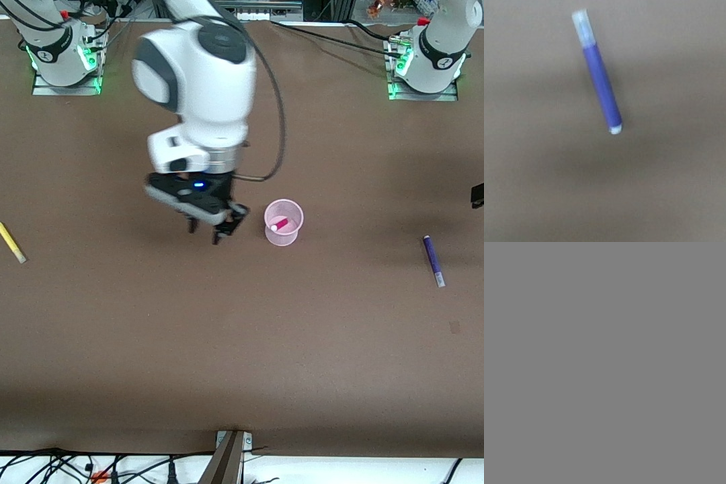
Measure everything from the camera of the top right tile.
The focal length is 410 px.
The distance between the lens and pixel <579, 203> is 18.8 in.
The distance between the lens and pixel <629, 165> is 18.3 in.
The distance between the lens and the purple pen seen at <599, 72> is 16.5 in.
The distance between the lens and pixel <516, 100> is 17.4 in.
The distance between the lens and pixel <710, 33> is 16.6 in.
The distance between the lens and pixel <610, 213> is 19.0 in.
